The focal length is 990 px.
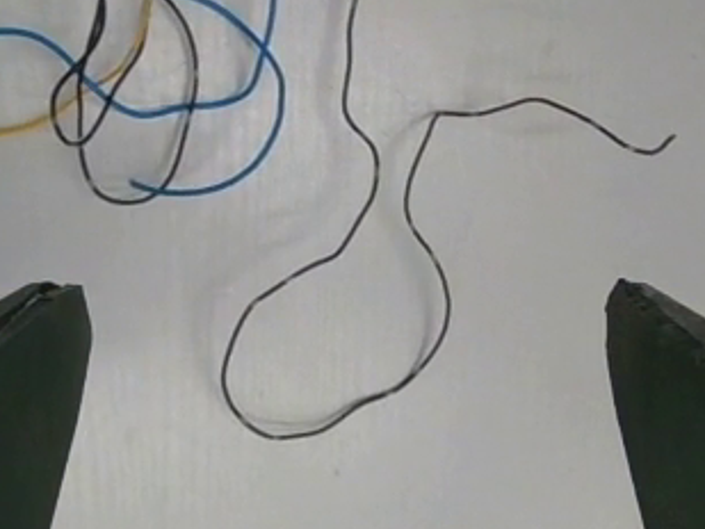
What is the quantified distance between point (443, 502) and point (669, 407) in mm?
252

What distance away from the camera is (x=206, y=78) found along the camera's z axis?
298mm

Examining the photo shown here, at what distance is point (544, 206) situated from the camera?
0.355 m

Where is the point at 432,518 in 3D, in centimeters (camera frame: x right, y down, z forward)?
(2.9, 9.1, 36.4)

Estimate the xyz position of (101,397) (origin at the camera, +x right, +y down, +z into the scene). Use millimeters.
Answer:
(-77, 40, 306)

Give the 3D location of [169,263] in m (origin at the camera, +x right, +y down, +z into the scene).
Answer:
(-0.056, -0.001, 0.306)

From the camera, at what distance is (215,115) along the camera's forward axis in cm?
30.2

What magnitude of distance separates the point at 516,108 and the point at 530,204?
0.035 metres

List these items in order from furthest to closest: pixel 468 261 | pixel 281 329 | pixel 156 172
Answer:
pixel 468 261, pixel 281 329, pixel 156 172

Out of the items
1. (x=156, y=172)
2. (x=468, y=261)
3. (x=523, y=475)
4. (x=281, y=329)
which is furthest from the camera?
(x=523, y=475)

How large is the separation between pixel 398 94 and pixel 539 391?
125 millimetres

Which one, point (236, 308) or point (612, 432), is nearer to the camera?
point (236, 308)

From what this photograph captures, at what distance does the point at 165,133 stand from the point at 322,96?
0.170 ft

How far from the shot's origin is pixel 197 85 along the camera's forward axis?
29.8 cm

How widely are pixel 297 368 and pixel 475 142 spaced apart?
0.097 m

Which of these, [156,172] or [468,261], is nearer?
[156,172]

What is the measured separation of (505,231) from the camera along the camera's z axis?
0.351m

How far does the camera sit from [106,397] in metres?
0.307

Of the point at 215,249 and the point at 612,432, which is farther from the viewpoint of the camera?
the point at 612,432

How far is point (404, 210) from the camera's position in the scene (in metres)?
0.331

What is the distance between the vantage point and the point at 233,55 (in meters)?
0.300

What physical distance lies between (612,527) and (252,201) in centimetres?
20.2

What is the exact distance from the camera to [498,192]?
1.137ft
